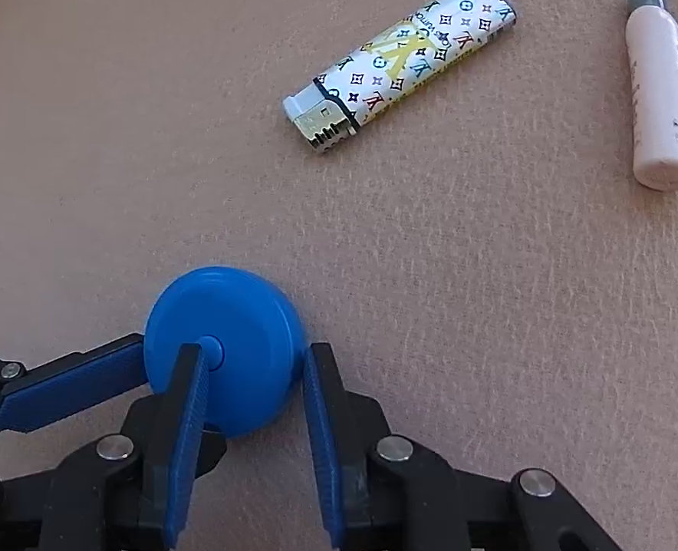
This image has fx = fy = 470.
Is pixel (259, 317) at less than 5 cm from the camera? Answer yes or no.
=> no
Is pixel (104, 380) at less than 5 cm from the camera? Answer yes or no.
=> no
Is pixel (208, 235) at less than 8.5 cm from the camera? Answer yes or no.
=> no
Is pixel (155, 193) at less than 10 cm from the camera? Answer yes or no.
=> no
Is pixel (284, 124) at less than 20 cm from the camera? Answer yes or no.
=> yes
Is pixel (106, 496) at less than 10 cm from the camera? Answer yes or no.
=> yes
